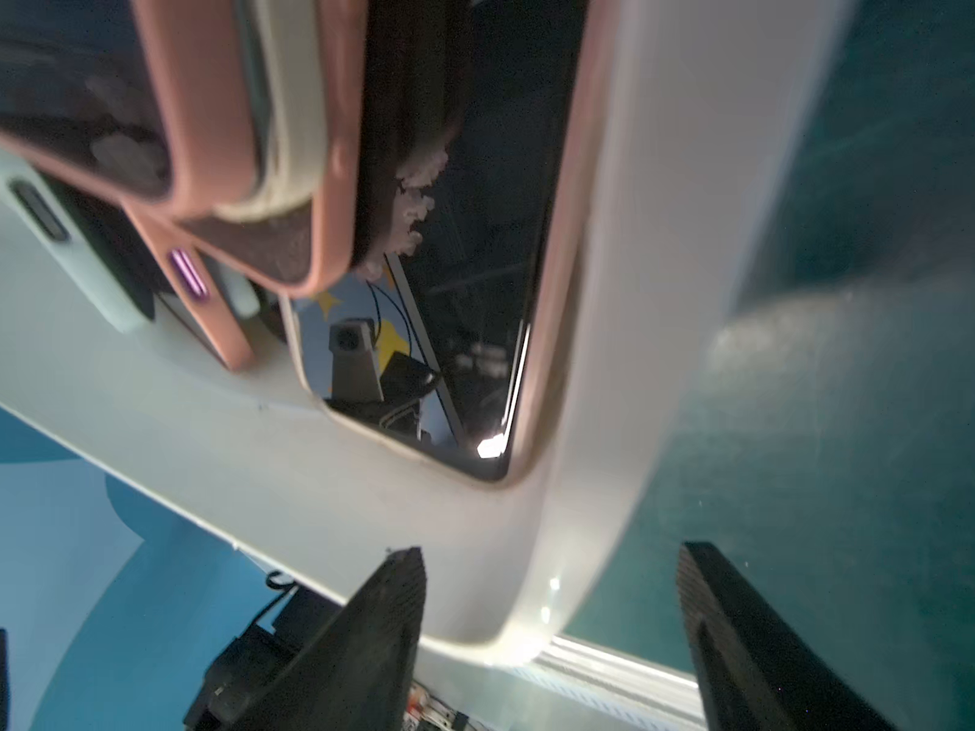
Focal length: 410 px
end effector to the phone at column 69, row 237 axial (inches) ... 3
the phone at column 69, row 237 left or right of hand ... left
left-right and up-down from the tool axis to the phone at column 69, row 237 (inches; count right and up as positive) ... (-6, 2)
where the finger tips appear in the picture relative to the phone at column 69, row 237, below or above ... below
